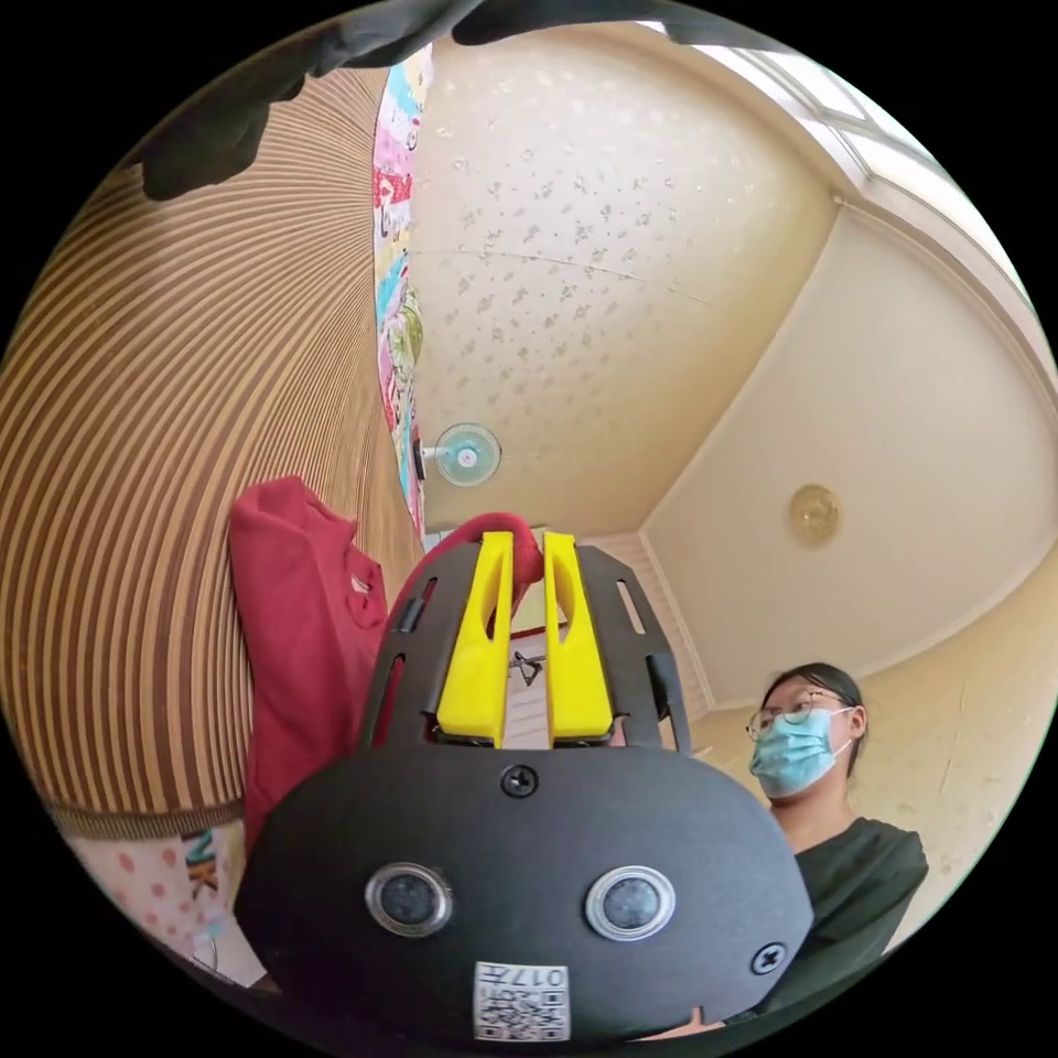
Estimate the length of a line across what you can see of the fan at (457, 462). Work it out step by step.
True size ≈ 41.1 cm
Opposite edges: (457, 424), (457, 485)
Size in the image = 485 - 424 = 61 px
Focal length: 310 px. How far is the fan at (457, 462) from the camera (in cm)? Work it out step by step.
Distance from the camera = focal length × true size / size in the image = 310 × 41.1 / 61 = 208.9 cm
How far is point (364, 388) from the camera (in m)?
0.635
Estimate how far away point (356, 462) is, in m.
0.570
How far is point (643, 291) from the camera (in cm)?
151.6
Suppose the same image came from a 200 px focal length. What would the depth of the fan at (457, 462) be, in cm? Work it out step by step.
Distance from the camera = focal length × true size / size in the image = 200 × 41.1 / 61 = 134.8 cm
